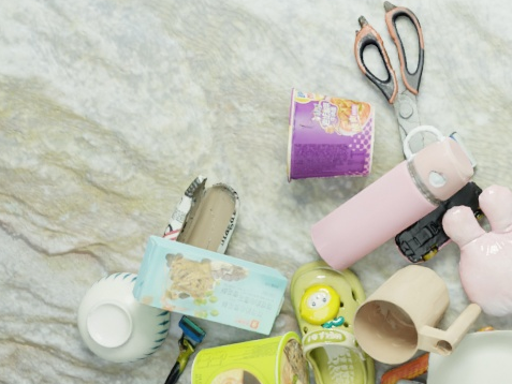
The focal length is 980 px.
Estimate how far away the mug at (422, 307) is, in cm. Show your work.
Edges: (439, 276), (374, 360)
Actual size across the line of sight: about 12.4 cm
Apparent size = sqrt((439 - 374)^2 + (360 - 276)^2) = 106 px
Depth = focal length * actual size / apparent size = 980 * 12.4 / 106 = 114.6 cm
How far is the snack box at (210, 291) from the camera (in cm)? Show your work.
Edges: (139, 267), (281, 305)
Actual size across the line of sight: about 17.7 cm
Apparent size = sqrt((281 - 139)^2 + (305 - 267)^2) = 147 px
Depth = focal length * actual size / apparent size = 980 * 17.7 / 147 = 118.0 cm
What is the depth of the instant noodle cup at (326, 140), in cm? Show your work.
Edges: (327, 96), (327, 178)
Actual size across the line of sight: about 9.5 cm
Apparent size = 178 - 96 = 82 px
Depth = focal length * actual size / apparent size = 980 * 9.5 / 82 = 113.5 cm
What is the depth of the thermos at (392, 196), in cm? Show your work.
Edges: (319, 255), (466, 151)
Actual size across the line of sight: about 20.8 cm
Apparent size = sqrt((466 - 319)^2 + (255 - 151)^2) = 180 px
Depth = focal length * actual size / apparent size = 980 * 20.8 / 180 = 113.2 cm
